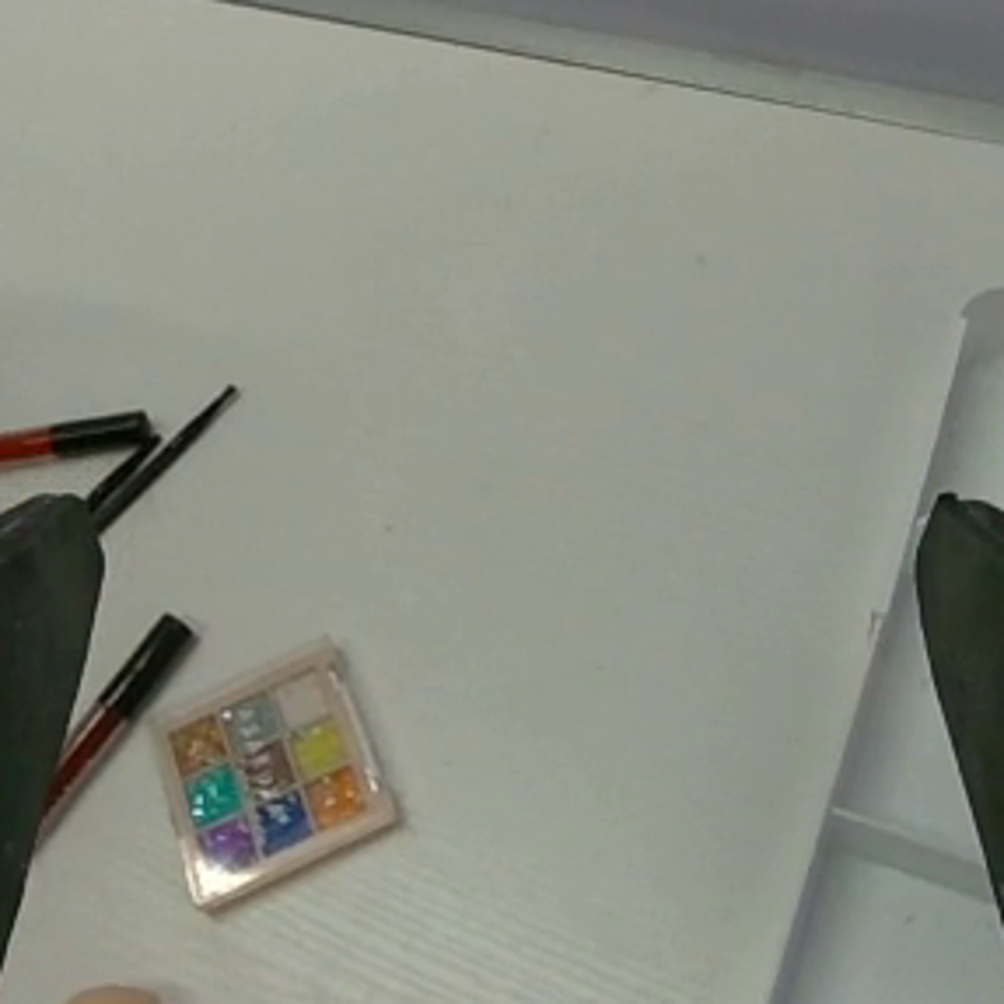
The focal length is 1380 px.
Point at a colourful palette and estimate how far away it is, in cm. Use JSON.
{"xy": [274, 781], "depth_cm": 46.2}
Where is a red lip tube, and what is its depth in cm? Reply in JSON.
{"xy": [117, 432], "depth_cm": 55.0}
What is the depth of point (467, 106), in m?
0.635
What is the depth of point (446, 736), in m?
0.464
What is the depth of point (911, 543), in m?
0.454
